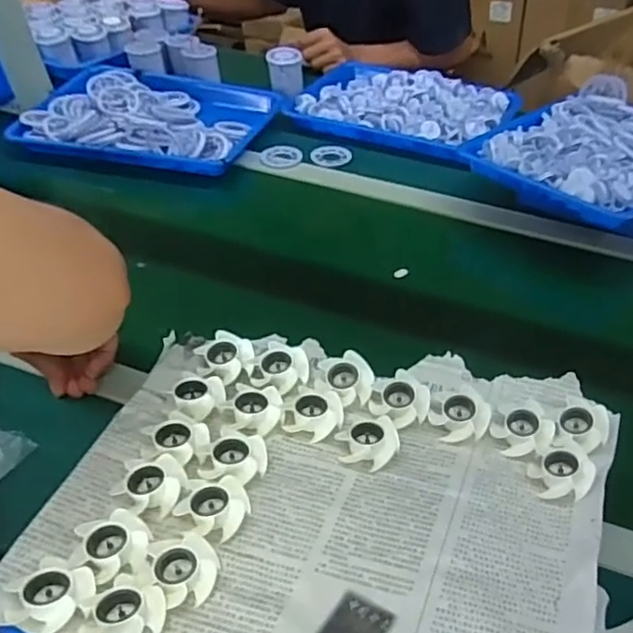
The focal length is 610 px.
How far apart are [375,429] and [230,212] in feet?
2.169

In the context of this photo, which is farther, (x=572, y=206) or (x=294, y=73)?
(x=294, y=73)

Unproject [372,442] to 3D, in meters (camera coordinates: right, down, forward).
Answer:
(0.040, 0.089, 0.412)

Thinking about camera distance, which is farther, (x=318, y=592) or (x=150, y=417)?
(x=150, y=417)

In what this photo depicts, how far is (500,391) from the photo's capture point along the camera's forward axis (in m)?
0.437

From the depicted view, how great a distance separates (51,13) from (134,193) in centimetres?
47.3

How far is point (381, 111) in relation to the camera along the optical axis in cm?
100.3

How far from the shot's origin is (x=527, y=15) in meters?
2.372

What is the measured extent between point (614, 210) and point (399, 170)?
0.322 meters

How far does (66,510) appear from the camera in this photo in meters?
0.401

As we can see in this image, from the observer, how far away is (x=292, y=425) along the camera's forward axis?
1.448ft

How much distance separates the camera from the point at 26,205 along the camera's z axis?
1.033ft

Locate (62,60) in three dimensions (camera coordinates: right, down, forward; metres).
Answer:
(-0.394, -0.393, 1.191)

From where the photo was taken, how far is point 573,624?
0.296 meters

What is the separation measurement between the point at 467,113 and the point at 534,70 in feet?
1.386

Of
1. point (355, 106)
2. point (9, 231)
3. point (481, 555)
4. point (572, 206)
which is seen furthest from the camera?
point (355, 106)

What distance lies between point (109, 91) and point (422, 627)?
0.939m

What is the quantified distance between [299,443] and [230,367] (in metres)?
0.088

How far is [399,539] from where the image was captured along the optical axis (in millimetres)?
360

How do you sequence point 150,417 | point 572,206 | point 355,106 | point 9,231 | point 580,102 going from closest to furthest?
point 9,231 → point 150,417 → point 572,206 → point 580,102 → point 355,106

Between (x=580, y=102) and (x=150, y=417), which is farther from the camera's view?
(x=580, y=102)

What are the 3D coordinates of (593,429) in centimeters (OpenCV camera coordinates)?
(19.0, 7.7, 38.4)

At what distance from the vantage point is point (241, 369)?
1.584 feet
